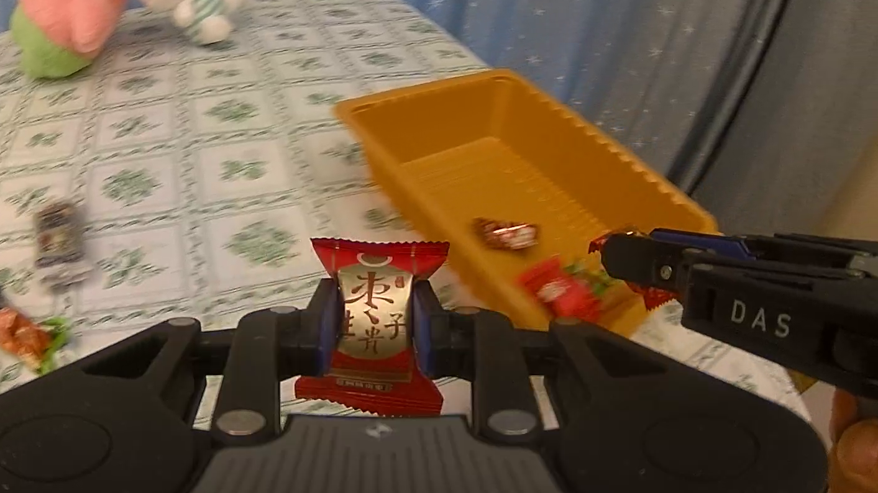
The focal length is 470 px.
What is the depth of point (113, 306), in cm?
26.3
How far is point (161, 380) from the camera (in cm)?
6.9
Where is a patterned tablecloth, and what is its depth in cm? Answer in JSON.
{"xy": [217, 133], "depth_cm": 41.0}
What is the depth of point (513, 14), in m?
0.903
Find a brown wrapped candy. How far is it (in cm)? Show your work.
Location: (506, 233)
Edges: (477, 232), (537, 239)
Size in the image = sqrt((537 - 477)^2 + (239 - 232)^2) = 60 px
Real size: about 4.7 cm
Depth = focal length * real size / size in the image = 470 * 4.7 / 60 = 36.8 cm
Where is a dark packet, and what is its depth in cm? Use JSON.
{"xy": [58, 235], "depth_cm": 27.3}
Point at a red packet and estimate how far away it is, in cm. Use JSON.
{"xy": [558, 291], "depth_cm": 28.9}
